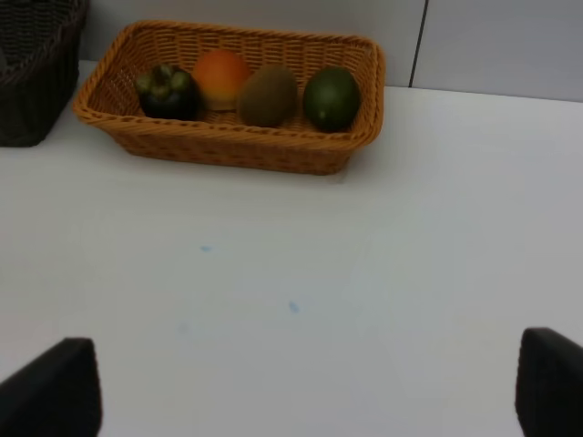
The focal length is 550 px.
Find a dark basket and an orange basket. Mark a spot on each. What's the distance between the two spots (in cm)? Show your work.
Dark basket: pixel (37, 55), depth ≈ 53.9 cm
Orange basket: pixel (227, 151), depth ≈ 55.2 cm
Gap in the image plane ≈ 20.2 cm
Depth gap = 55.2 - 53.9 = 1.3 cm
Distance = √(gap in the image plane² + depth gap²) = √(20.2² + 1.3²) = 20.2 cm
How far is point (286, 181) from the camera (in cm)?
56.8
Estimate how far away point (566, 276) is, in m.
0.494
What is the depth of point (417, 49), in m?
0.653
